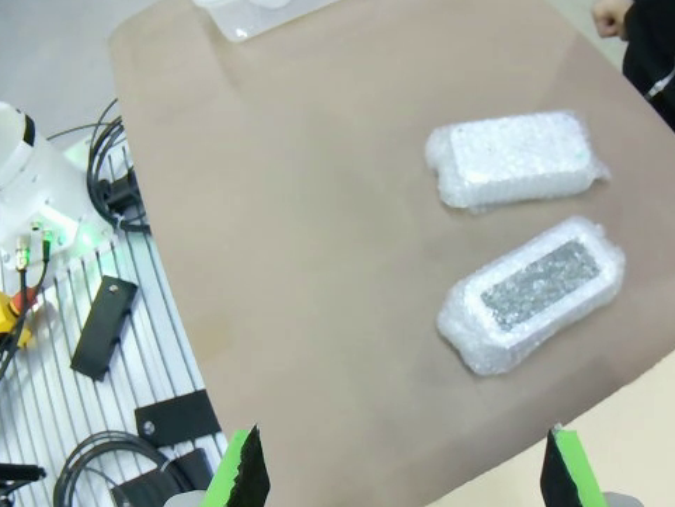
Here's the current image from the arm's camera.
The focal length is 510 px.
Q: How wide is the dark speckled panel, so I know how far to open the claw (mm)? No need to be exact.
A: About 39 mm.
Q: How far from the camera would you say the dark speckled panel is (mm)? No need to be exact.
A: About 421 mm.
